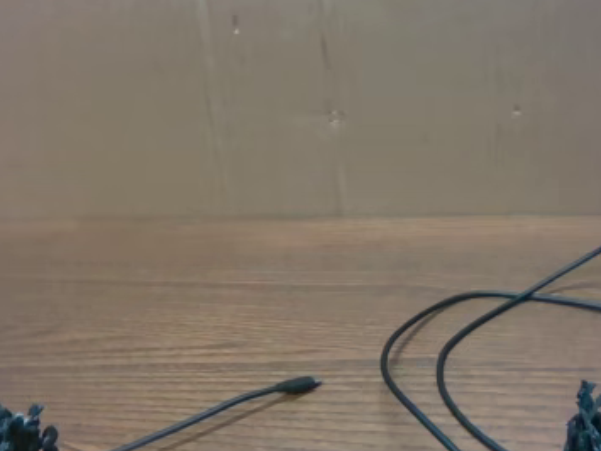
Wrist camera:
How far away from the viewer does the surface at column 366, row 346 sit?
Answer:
42 cm
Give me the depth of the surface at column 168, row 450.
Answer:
35 cm
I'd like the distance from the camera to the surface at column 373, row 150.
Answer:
62 cm
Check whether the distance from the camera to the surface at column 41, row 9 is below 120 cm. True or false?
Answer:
True
